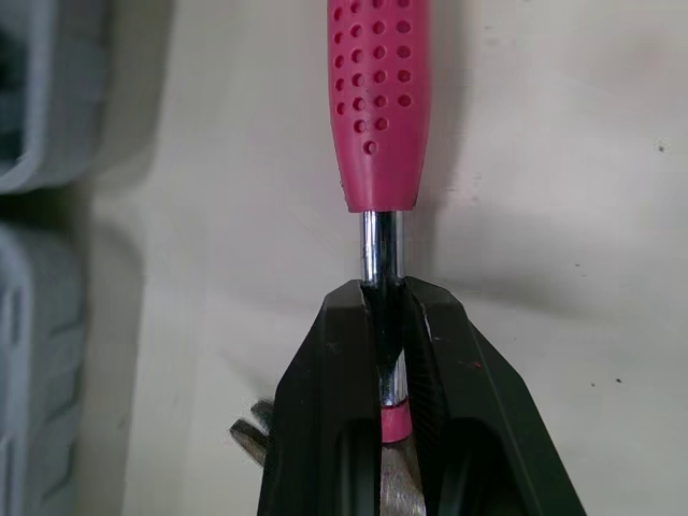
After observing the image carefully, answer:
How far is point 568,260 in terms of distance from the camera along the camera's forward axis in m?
0.093

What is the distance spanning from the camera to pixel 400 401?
3.80 inches

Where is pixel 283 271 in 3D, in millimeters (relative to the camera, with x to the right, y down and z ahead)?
(-16, 3, 108)

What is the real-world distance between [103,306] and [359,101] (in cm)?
9.4

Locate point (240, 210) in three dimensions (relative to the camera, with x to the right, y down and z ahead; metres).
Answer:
(-0.027, -0.012, 0.108)

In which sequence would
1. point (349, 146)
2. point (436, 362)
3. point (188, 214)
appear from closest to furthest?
point (436, 362), point (349, 146), point (188, 214)

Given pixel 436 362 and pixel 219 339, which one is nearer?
pixel 436 362

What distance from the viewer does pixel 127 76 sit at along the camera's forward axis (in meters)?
0.107

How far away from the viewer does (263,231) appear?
0.353 feet

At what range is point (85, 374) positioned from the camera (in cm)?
12.7

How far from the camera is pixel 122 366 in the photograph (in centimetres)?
12.3

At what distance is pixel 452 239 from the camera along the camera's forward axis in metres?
0.098

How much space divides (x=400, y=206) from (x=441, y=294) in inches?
0.79

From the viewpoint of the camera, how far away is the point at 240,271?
11.1 centimetres

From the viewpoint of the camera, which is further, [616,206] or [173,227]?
[173,227]

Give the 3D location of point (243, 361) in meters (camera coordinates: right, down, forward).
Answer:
(-0.028, 0.028, 0.115)

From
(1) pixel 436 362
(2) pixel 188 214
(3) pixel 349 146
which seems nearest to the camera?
(1) pixel 436 362

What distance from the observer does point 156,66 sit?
0.346ft

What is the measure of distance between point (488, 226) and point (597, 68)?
1.52 inches

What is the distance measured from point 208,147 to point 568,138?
0.085 meters

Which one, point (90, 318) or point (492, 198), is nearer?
point (492, 198)

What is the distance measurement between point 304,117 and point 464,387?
0.071 metres

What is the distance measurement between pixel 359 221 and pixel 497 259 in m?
0.033
